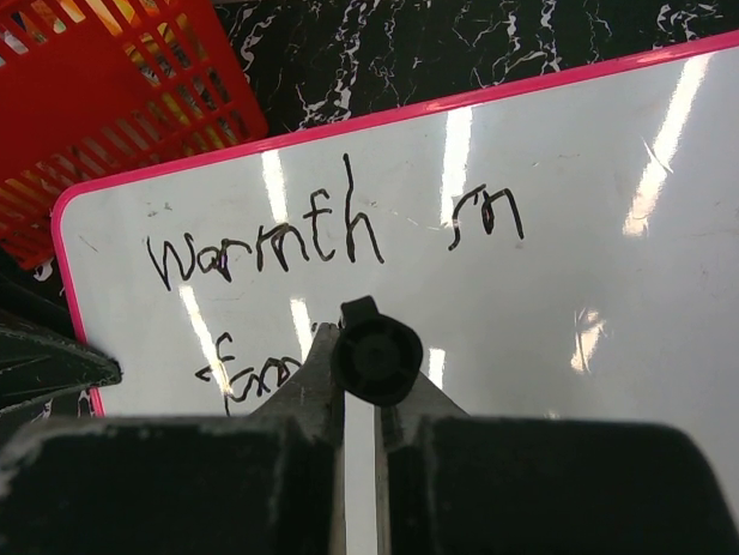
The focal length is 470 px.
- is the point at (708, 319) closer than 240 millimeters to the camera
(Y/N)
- Y.
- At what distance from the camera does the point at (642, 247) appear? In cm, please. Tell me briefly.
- The point at (642, 247) appears at a camera distance of 19.4 centimeters.
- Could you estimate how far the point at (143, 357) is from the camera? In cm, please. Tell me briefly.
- In camera coordinates, the point at (143, 357) has a depth of 25.9 centimeters.
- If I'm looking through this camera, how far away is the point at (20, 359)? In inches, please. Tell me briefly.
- The point at (20, 359) is at a depth of 9.7 inches.
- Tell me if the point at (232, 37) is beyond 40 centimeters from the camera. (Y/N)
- Y.
